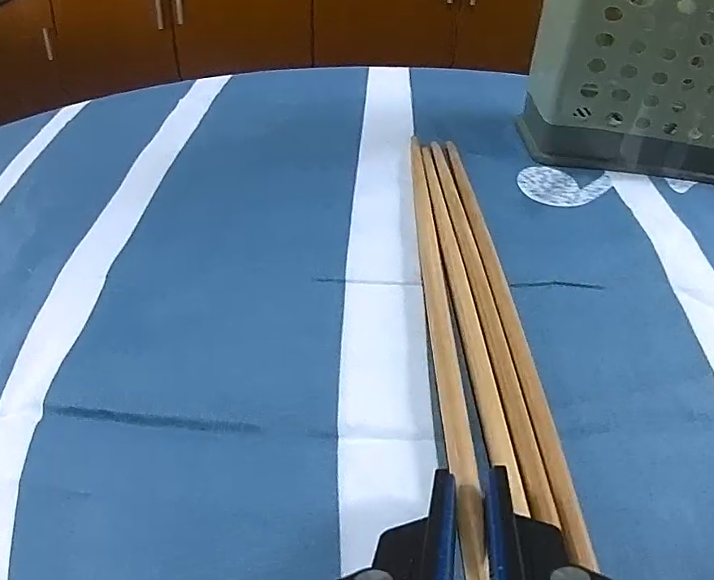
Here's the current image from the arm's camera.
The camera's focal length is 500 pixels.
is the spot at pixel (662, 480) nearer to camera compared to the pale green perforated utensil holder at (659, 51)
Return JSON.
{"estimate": true}

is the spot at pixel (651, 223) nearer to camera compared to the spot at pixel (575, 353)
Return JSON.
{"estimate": false}

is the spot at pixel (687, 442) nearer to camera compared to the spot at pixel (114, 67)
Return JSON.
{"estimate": true}

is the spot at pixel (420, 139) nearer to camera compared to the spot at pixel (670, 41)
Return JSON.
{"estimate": false}

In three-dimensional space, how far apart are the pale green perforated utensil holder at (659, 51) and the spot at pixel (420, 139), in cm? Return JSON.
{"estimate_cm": 13.4}

